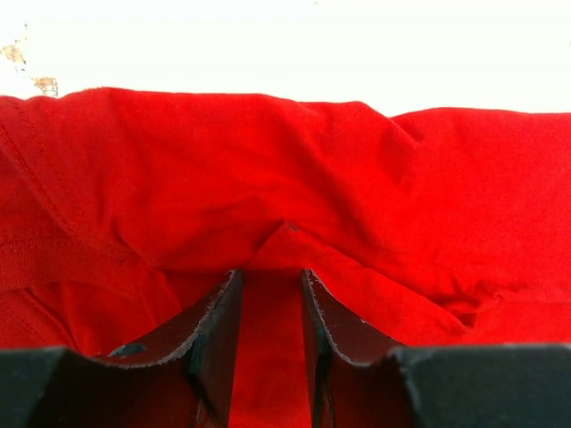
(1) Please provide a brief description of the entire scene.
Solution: A rumpled piece of red fabric with folds and stitched seams lies across most of the view. Behind it is a plain white surface with a small worn or stained patch near the upper left corner. Two dark gripper fingers extend into the view from the bottom edge.
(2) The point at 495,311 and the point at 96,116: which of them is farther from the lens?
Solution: The point at 495,311
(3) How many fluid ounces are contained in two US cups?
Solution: Two US cups contain 16 US fluid ounces.
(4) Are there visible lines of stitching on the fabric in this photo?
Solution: Yes, lines of stitching can be seen on the fabric at the left side.
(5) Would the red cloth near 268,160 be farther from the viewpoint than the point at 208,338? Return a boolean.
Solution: True
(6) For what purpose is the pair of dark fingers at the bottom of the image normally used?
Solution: Grasping and holding objects.
